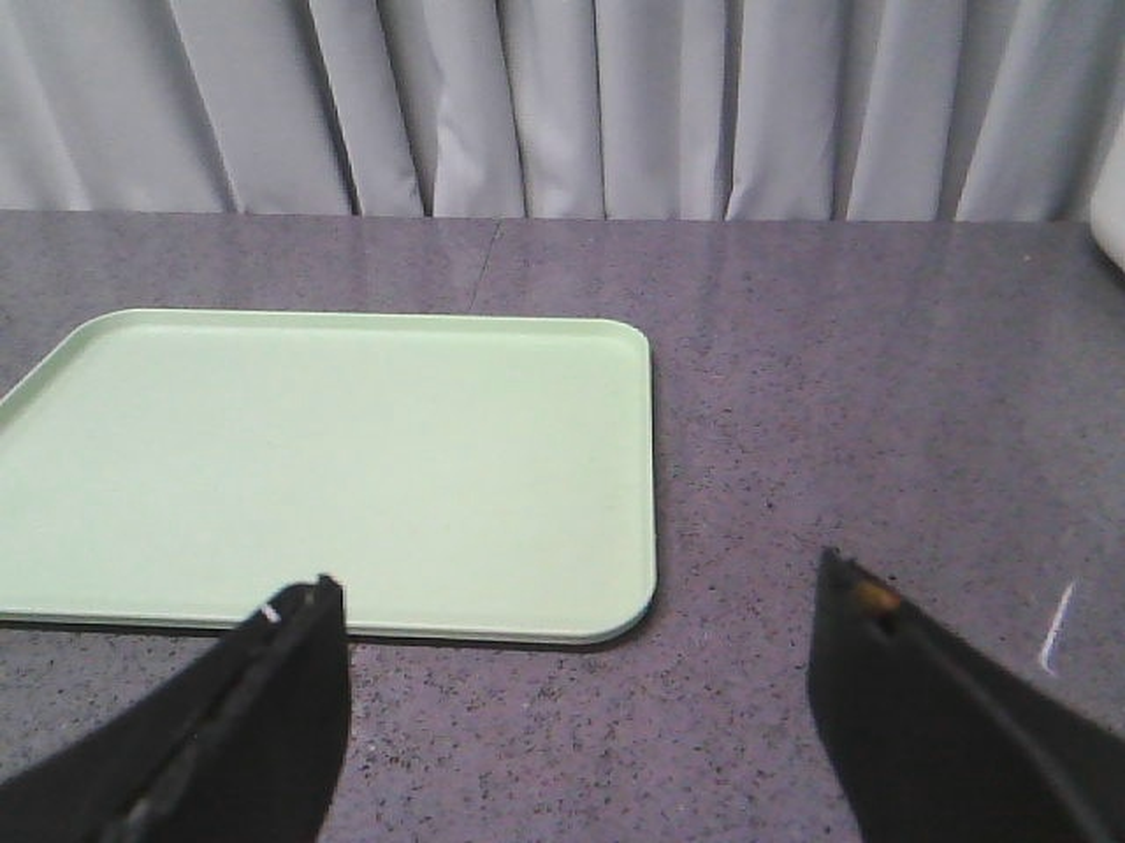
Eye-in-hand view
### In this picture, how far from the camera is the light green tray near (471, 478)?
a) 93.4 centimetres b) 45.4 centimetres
b)

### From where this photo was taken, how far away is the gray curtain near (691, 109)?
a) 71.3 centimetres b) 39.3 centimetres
a)

